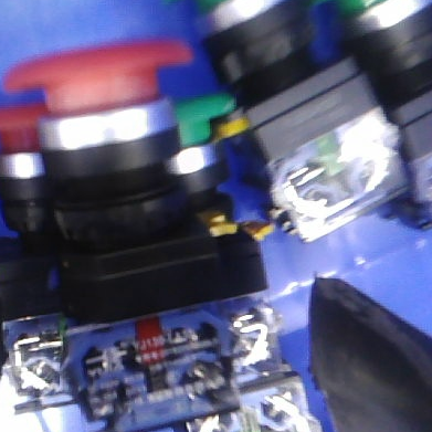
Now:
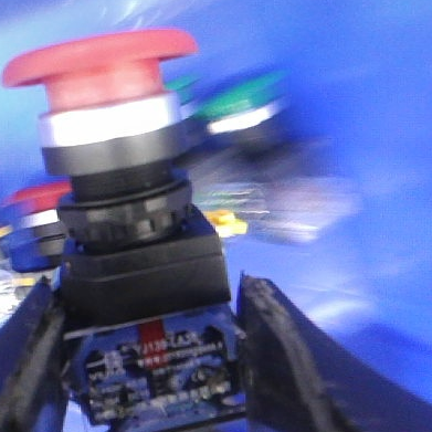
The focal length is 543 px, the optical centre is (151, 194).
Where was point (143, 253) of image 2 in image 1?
moved
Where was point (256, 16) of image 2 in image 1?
out of view
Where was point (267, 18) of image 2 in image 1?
out of view
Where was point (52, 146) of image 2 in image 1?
moved
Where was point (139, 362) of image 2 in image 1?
moved
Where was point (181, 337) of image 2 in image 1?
moved
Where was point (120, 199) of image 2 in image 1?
moved
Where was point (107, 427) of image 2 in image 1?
moved
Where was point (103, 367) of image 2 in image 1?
moved
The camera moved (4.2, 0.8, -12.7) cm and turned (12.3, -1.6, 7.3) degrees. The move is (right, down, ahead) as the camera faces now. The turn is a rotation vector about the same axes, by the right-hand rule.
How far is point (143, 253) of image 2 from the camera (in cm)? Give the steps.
In image 1: it moved, so can't triangulate
Depth by eye ≈ 10.3 cm
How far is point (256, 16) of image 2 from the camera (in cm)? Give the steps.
In image 1: out of view, so can't triangulate
Depth by eye ≈ 24.7 cm
